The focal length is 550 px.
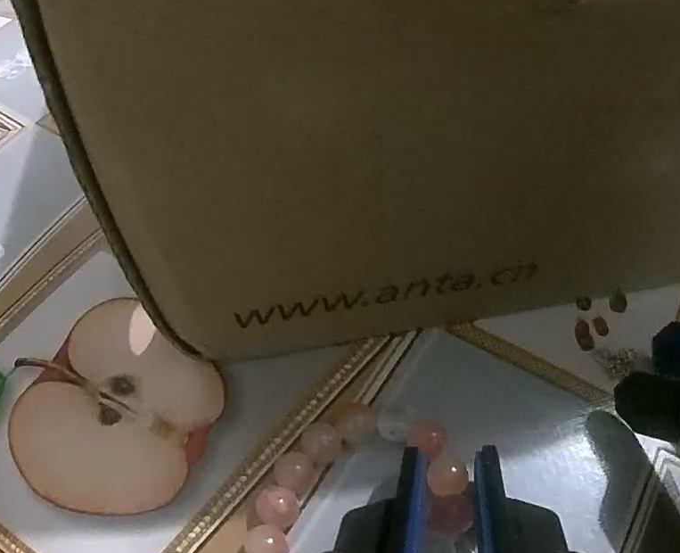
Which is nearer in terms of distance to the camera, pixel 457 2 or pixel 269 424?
pixel 457 2

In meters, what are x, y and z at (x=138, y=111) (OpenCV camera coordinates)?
(-0.032, -0.026, 0.079)

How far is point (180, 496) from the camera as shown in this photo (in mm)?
126

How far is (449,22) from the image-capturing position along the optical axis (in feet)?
0.242

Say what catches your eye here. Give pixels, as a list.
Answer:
- pink bead bracelet (305, 468)

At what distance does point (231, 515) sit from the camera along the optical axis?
0.401ft

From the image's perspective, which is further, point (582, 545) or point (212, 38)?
point (582, 545)

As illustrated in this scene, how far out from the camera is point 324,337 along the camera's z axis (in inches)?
5.69

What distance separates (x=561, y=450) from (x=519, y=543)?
0.055 meters

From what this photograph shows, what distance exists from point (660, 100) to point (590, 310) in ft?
0.265

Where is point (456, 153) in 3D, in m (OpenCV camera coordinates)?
(0.021, -0.023, 0.097)

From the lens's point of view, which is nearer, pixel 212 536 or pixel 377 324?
pixel 212 536

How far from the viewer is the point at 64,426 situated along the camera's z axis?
0.138 m

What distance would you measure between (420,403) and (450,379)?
0.011 meters

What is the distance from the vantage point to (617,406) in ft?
0.410

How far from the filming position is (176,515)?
4.84 inches

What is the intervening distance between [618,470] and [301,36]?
12.6 cm

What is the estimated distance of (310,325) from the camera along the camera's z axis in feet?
0.455
